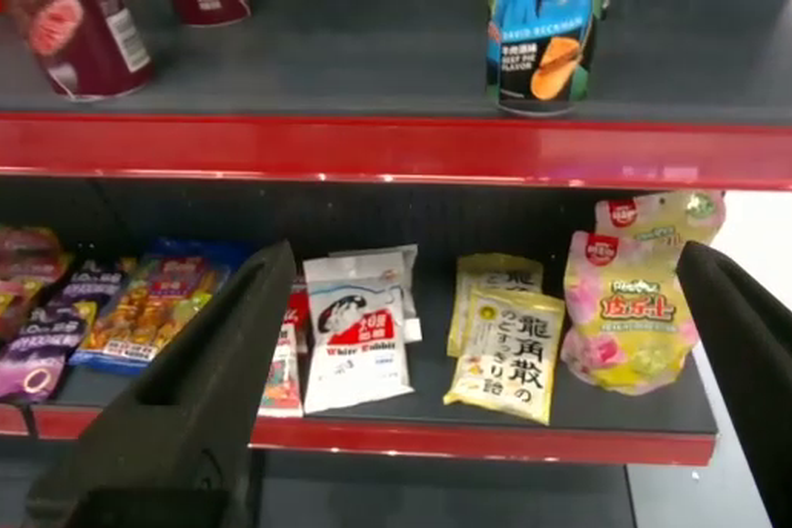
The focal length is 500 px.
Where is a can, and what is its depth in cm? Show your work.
Position in the image: (541, 29)
Edge pixels: (488, 58), (591, 58)
Size in the image = 591 − 488 = 103 px
Actual size ≈ 6.1 cm
Distance = focal length × actual size / size in the image = 500 × 6.1 / 103 = 29.6 cm
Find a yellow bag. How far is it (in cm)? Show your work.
Position in the image: (505, 363)
Edge pixels: (466, 343), (556, 362)
Size in the image = √((556 − 466)² + (362 − 343)²) = 92 px
Actual size ≈ 12.0 cm
Distance = focal length × actual size / size in the image = 500 × 12.0 / 92 = 65.2 cm
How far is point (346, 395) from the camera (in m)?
0.635
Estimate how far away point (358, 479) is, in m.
0.959
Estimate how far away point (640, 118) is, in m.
0.316
